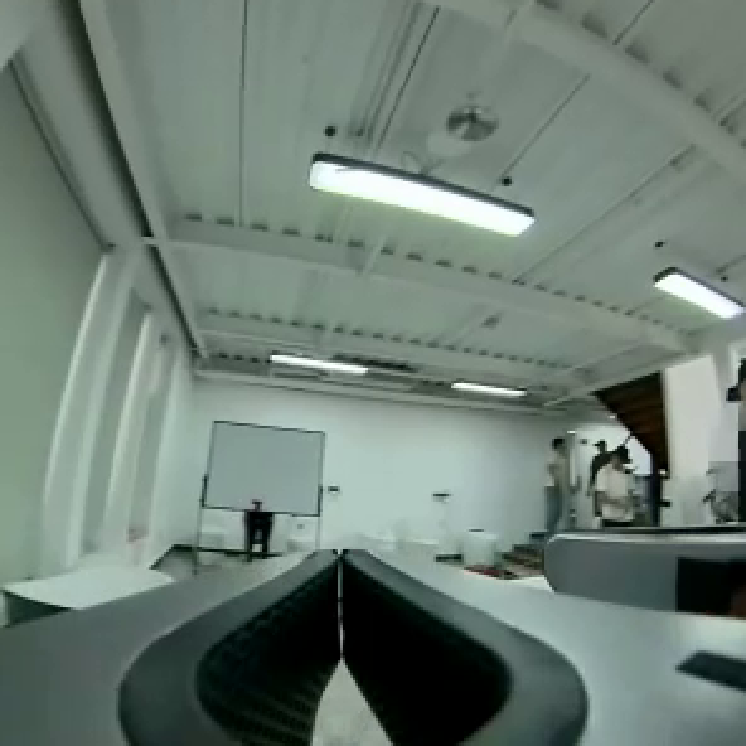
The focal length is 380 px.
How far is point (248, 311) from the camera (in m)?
4.035
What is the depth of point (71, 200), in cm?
175.6
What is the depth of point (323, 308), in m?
3.864
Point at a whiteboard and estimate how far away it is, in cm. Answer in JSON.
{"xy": [263, 472], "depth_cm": 381.9}
